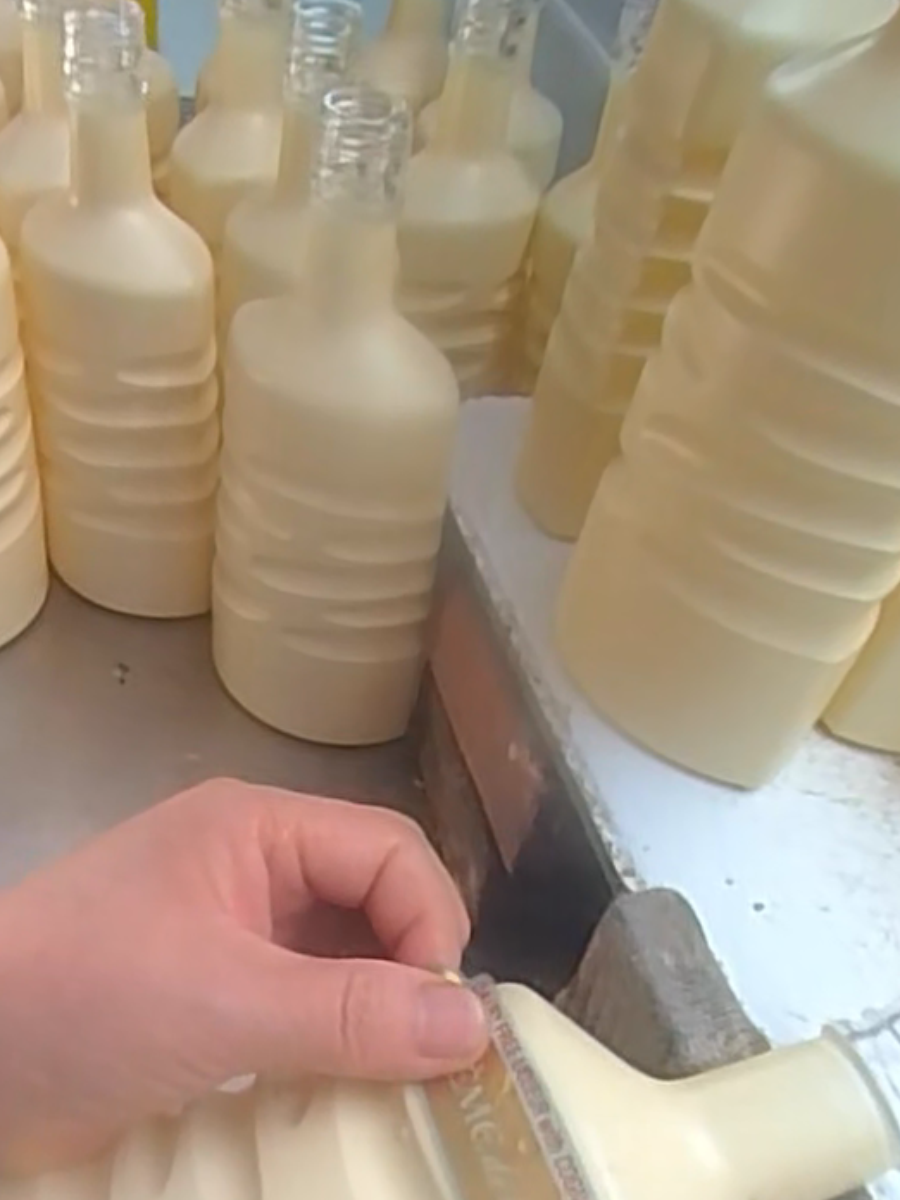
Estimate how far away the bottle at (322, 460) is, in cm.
44.2
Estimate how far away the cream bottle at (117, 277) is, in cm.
49.3
